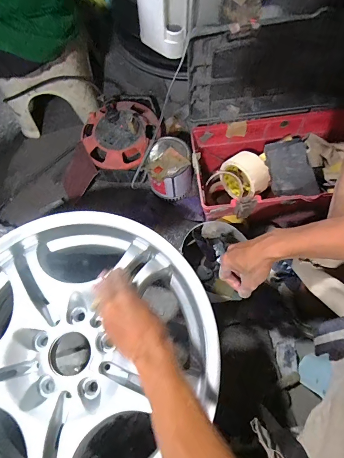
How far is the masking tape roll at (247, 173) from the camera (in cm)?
66.0
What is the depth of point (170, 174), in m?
0.66
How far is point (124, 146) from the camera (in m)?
0.70
